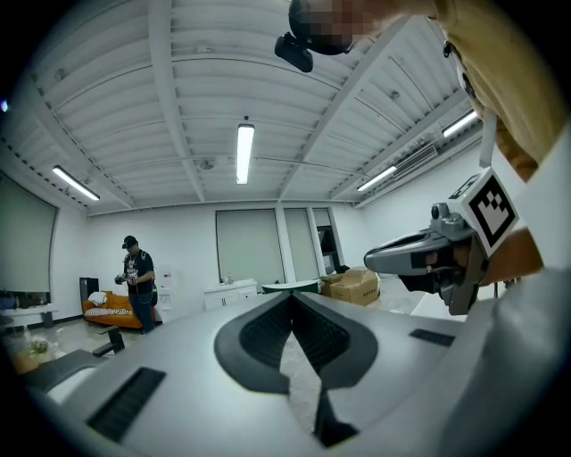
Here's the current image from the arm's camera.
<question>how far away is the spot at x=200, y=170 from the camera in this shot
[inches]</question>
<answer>82.5</answer>
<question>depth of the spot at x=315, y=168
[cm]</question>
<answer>273.7</answer>
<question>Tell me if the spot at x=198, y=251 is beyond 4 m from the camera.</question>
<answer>no</answer>
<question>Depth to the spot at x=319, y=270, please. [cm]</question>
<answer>362.8</answer>
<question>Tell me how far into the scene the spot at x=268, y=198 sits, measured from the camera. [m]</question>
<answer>3.414</answer>
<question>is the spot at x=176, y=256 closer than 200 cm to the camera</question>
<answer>no</answer>
